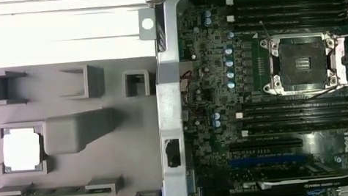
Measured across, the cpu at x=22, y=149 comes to 4.4cm.
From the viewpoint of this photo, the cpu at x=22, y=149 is 34.6cm away.
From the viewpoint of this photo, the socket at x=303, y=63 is 35.8cm away.
